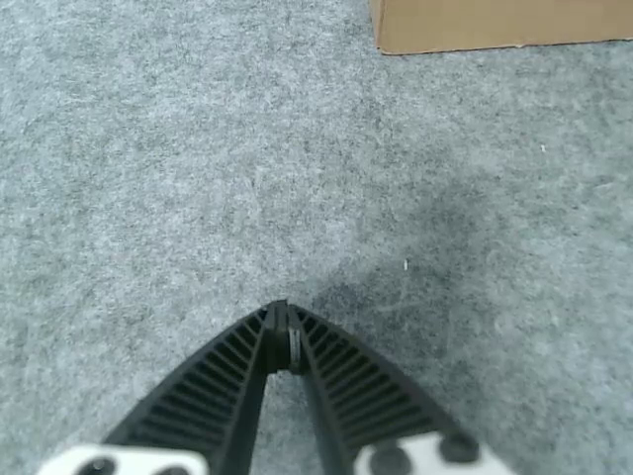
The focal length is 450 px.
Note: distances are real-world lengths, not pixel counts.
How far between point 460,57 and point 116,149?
0.16 m

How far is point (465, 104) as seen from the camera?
202 millimetres

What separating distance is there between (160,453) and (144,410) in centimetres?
1.6

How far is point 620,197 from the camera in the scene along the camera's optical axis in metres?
0.18

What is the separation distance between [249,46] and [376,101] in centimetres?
7.0

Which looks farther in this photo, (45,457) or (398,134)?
(398,134)

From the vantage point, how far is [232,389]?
97 millimetres

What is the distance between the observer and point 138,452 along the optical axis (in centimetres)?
7.1

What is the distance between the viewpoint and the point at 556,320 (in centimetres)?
16.3

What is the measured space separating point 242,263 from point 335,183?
0.05 metres

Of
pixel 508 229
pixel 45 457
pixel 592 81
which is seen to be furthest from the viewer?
pixel 592 81

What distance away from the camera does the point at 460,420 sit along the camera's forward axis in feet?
0.50

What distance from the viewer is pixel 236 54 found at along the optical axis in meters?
0.22

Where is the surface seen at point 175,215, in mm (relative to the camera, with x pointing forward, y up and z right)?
(184, 9, -57)

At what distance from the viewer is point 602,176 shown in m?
0.18

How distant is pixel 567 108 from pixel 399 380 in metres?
0.17

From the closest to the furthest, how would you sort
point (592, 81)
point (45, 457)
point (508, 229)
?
point (45, 457), point (508, 229), point (592, 81)

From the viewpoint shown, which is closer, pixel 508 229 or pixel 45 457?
pixel 45 457

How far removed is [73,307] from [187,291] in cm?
4.3

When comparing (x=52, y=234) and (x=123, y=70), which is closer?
(x=52, y=234)

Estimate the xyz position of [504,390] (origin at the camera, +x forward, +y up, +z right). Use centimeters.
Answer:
(15.4, -5.2, 6.5)

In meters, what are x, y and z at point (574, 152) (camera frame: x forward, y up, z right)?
(0.189, 0.036, 0.109)

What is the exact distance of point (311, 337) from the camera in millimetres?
113
